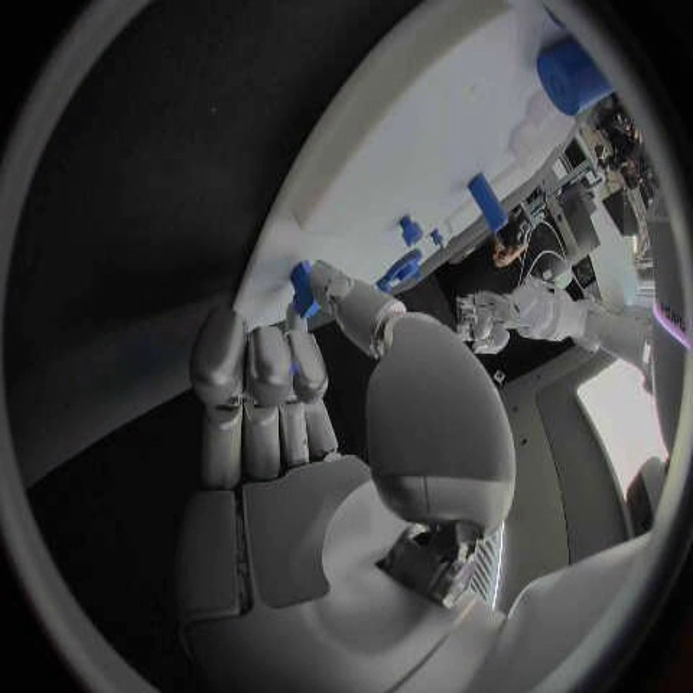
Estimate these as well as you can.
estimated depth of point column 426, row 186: 9 centimeters.
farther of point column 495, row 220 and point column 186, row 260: Point column 495, row 220.
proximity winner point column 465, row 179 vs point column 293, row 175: Point column 293, row 175.
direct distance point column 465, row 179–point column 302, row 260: 13 centimeters.
